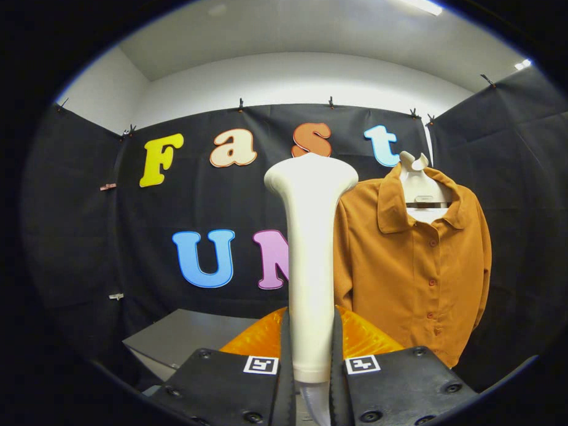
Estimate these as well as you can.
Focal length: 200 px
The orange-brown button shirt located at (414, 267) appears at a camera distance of 32 cm.
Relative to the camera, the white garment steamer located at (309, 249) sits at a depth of 13 cm.
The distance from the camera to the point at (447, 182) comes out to 34 cm.
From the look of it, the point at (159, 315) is 83 cm from the camera.
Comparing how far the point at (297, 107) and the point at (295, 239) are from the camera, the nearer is the point at (295, 239).
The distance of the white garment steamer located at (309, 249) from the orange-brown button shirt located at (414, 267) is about 32 cm.
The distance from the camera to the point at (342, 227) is 37 cm.
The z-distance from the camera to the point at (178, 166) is 90 cm.
